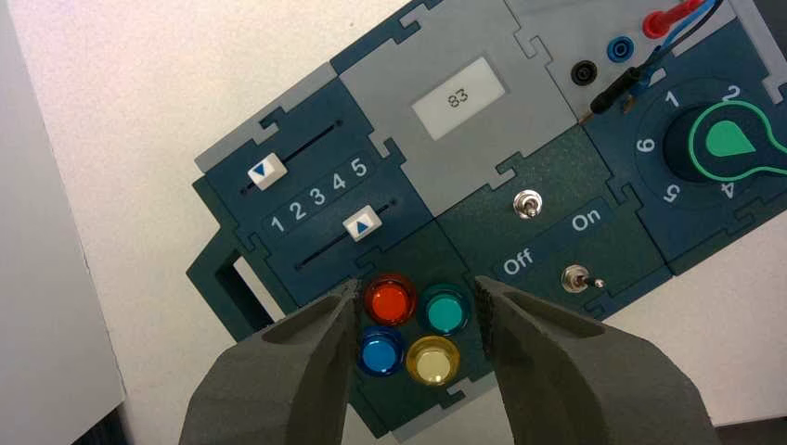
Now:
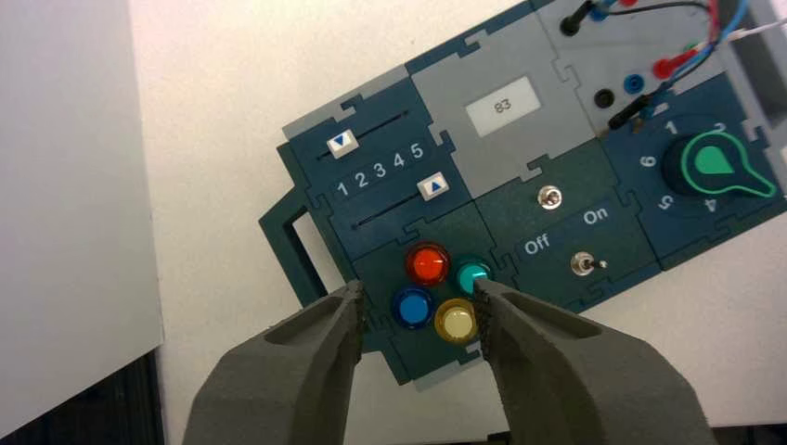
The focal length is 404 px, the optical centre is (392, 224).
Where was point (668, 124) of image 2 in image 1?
[668, 95]
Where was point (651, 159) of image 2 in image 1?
[650, 142]
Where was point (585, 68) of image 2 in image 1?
[556, 36]
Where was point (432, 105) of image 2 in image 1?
[369, 109]
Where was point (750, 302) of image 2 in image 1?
[779, 284]
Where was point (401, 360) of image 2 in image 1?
[374, 411]
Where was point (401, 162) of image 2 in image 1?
[342, 184]
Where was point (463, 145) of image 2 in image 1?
[414, 153]
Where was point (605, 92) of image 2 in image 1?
[584, 64]
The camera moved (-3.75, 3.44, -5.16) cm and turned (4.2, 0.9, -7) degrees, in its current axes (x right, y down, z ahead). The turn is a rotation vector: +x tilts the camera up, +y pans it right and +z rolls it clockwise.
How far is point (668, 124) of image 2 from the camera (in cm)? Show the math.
Same point in image 1: (668, 95)
Lens distortion: small
Corrected for the turn = (668, 95) rotated by (-4.2, -0.9, 7) degrees = (666, 161)
Parallax in y = 161 - 124 = 37 px
Pixels from centre = 161 - 224 = -63 px
Depth = (focal length × move down - pixels from centre × move ahead) / parallax = (404 × 3.44 - (-63) × (-5.16)) / 37 = (1389.76 - 325.08) / 37 = 1064.68 / 37 = 28.8 cm
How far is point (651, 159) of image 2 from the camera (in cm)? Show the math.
Same point in image 1: (650, 142)
Lens distortion: small
Corrected for the turn = (650, 142) rotated by (-4.2, -0.9, 7) degrees = (645, 204)
Parallax in y = 204 - 159 = 45 px
Pixels from centre = 204 - 224 = -20 px
Depth = (focal length × move down - pixels from centre × move ahead) / parallax = (404 × 3.44 - (-20) × (-5.16)) / 45 = (1389.76 - 103.2) / 45 = 1286.56 / 45 = 28.6 cm
